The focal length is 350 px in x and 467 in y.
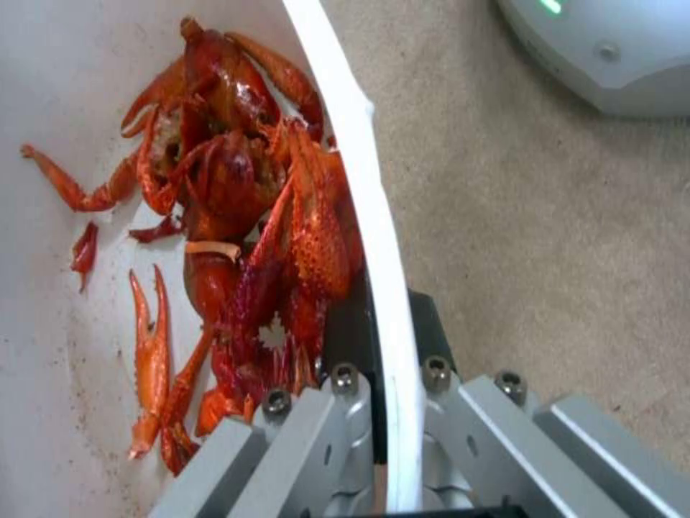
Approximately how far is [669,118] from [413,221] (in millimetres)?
431

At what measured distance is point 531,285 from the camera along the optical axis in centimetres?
64.2

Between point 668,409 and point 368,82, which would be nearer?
point 668,409

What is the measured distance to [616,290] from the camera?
0.593 metres

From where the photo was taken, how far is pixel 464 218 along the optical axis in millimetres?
684

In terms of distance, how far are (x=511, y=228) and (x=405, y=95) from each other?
0.950 ft

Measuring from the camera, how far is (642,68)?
0.458 meters

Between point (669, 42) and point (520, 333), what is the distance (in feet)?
1.250

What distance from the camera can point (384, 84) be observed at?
29.27 inches

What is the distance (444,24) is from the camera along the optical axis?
2.299ft

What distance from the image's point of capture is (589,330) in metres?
0.607

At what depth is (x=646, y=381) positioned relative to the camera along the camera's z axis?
577mm

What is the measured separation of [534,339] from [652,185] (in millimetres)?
267

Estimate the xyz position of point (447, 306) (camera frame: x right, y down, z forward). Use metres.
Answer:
(0.205, 0.071, 0.698)

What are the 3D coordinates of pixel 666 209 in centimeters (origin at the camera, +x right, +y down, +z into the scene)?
(52.6, -6.0, 57.0)

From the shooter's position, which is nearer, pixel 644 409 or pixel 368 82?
pixel 644 409

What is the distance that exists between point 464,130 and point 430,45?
15.0 centimetres

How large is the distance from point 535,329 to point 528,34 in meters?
0.382

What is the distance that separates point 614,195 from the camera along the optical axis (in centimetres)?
59.6

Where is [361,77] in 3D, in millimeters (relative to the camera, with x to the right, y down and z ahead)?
(38, -293, 758)
